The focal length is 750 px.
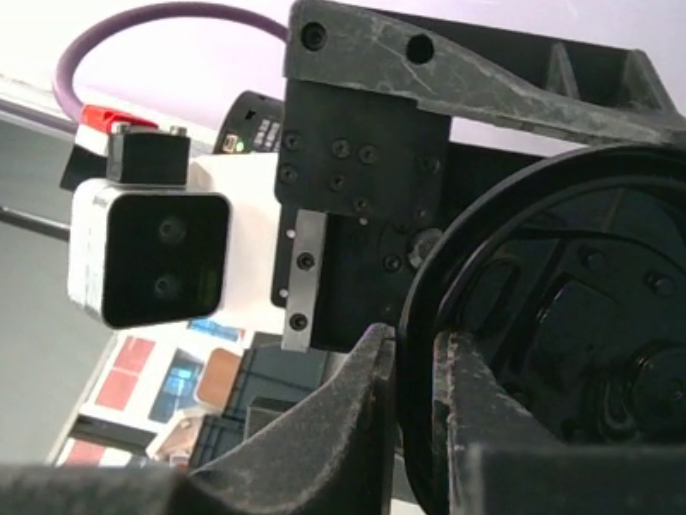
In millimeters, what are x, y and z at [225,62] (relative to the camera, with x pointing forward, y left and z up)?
(743, 110, 189)

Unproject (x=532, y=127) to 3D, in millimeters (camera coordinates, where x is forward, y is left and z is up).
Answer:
(168, -44, 30)

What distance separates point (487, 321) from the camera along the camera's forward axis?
149 millimetres

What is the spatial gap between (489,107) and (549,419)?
7.5cm

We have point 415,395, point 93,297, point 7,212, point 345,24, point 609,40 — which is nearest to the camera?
point 415,395

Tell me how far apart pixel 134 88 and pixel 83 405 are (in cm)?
252.1

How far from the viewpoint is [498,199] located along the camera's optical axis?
0.137 m

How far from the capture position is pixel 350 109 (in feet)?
0.728

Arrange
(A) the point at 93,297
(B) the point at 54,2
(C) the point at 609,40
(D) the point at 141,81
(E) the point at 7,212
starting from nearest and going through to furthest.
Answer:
1. (A) the point at 93,297
2. (C) the point at 609,40
3. (B) the point at 54,2
4. (D) the point at 141,81
5. (E) the point at 7,212

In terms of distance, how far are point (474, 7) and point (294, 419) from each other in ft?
2.006

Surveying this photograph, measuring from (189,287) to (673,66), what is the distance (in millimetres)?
558

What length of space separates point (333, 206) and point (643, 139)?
10.4 centimetres

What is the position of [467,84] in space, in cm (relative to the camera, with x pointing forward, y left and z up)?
(18.2, -3.1, 4.3)

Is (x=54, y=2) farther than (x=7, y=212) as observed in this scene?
No

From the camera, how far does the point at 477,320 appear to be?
0.148 m

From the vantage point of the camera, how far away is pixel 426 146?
22.2 cm

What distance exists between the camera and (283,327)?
24.4 centimetres

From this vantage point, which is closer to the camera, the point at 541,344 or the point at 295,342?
the point at 541,344

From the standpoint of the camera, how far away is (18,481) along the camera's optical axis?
0.117 feet

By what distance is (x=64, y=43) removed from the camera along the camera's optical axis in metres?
0.765

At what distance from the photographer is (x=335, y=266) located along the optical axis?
245 millimetres

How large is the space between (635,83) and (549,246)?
75 mm

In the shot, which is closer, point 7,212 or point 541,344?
point 541,344
